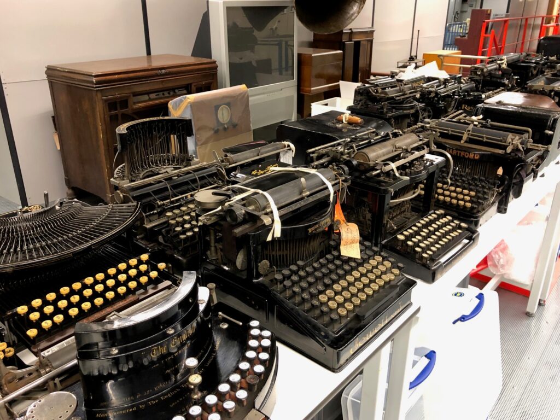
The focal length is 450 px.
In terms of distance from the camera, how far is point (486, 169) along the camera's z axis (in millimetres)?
2361

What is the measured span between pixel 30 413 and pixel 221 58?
3.30 meters

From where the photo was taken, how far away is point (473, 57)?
4.27 meters

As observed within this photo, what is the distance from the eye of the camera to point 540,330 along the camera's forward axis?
116 inches

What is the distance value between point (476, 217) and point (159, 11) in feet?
10.7

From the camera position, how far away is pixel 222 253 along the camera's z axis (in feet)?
4.63

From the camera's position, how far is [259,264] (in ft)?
4.38

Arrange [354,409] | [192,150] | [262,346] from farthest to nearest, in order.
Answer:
1. [192,150]
2. [354,409]
3. [262,346]

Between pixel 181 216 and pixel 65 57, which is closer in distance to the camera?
pixel 181 216

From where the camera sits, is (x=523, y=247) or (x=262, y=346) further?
(x=523, y=247)

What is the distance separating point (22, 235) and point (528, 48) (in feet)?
40.8

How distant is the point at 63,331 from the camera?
1156 mm

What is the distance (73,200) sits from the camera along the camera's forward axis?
5.17 ft

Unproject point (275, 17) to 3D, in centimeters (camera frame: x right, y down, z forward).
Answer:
(-4, -178, 416)

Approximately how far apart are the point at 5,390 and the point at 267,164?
125 cm

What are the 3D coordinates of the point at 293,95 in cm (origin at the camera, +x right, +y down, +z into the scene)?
(14, -117, 458)

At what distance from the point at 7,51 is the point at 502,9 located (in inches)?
423

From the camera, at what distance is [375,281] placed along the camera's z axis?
1431 mm

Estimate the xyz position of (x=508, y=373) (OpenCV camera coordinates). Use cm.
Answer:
(132, 94, 259)

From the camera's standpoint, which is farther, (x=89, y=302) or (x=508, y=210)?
(x=508, y=210)

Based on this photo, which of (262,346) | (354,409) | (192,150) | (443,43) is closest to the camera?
(262,346)

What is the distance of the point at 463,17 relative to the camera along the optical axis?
9.80 metres

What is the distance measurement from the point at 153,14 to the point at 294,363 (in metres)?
3.60
